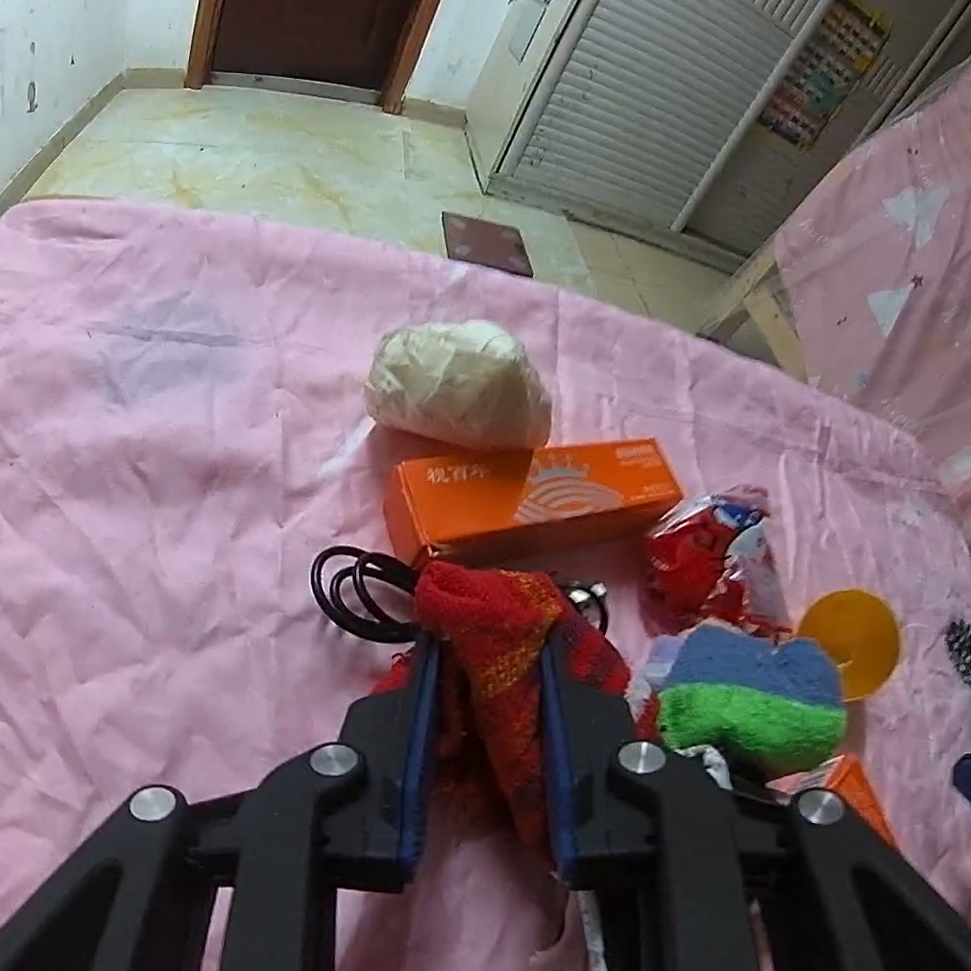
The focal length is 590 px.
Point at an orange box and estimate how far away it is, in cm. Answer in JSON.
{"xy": [474, 509], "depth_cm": 15.3}
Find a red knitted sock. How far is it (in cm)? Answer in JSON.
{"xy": [496, 618], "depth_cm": 10.8}
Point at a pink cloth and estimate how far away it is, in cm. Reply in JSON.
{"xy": [42, 600], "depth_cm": 11.6}
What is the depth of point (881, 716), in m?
0.201
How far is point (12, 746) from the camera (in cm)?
9.6
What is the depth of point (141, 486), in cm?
14.2
